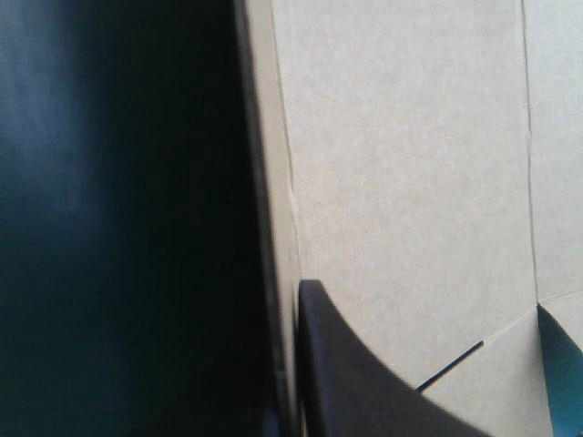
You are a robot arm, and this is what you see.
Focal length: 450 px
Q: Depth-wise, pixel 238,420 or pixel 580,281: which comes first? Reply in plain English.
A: Pixel 238,420 is in front.
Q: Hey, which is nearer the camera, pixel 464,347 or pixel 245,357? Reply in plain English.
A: Pixel 245,357 is closest.
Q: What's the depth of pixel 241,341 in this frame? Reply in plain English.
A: I'd estimate 86 millimetres.
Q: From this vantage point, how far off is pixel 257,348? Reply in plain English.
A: 83 millimetres from the camera.
